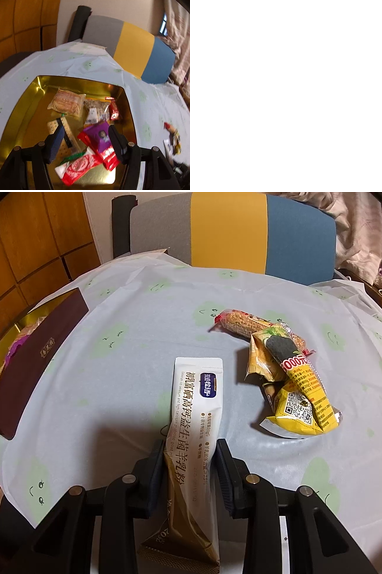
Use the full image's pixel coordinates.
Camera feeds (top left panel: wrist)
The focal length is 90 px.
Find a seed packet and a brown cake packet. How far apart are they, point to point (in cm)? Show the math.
Seed packet: pixel (97, 108), depth ≈ 21.3 cm
Brown cake packet: pixel (67, 103), depth ≈ 22.4 cm
Difference across the image ≈ 7.5 cm
Depth difference = 22.4 - 21.3 = 1.1 cm
Total distance = √(difference across the image² + depth difference²) = √(7.5² + 1.1²) = 7.6 cm
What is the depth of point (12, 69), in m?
0.338
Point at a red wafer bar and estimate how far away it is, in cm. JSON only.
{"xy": [79, 165], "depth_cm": 14.3}
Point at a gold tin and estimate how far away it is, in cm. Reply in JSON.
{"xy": [19, 117], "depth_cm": 18.5}
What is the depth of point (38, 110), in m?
0.229
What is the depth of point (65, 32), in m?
1.014
